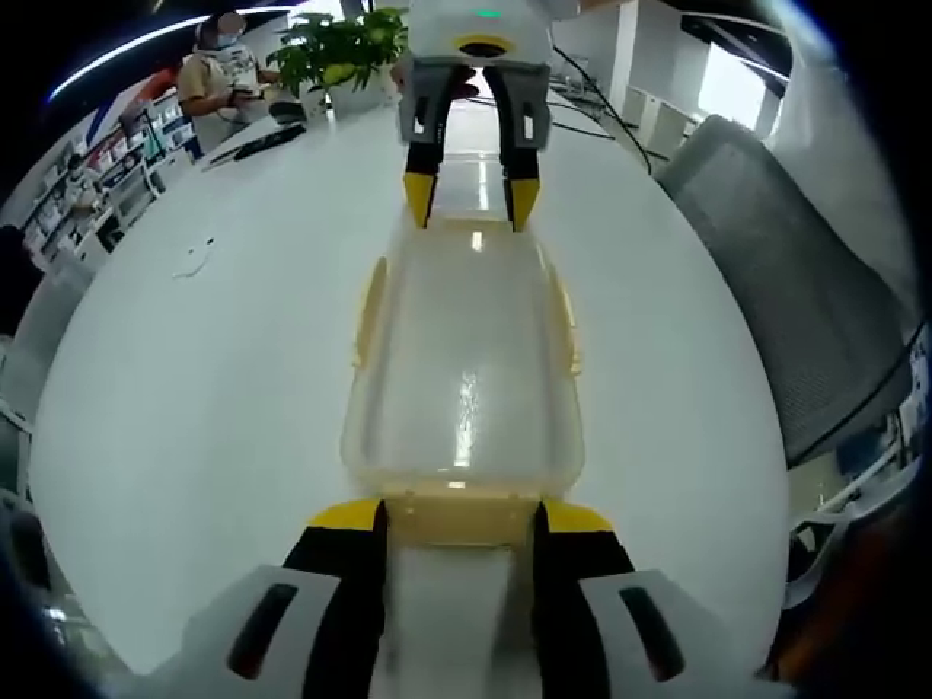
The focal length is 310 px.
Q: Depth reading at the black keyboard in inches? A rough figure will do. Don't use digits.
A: seventeen inches
